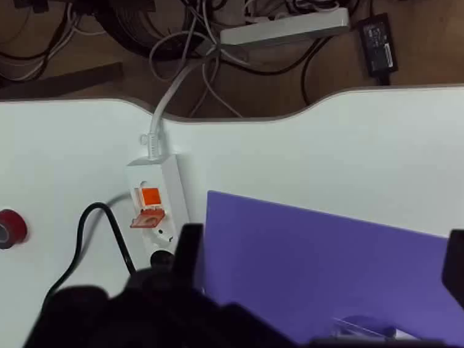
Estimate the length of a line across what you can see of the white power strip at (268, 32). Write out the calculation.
Real size ≈ 34.2 cm
Endpoints: (220, 42), (349, 18)
Apparent size = √((349 − 220)² + (42 − 18)²) = 131 px
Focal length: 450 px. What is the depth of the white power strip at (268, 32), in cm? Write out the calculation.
Distance from the camera = focal length × real size ÷ apparent size = 450 × 34.2 ÷ 131 = 117.5 cm
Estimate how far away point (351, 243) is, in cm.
51.5
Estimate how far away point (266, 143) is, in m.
0.495
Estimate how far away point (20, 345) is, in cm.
76.0
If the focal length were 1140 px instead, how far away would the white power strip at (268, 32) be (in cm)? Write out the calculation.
Distance from the camera = focal length × real size ÷ apparent size = 1140 × 34.2 ÷ 131 = 297.6 cm
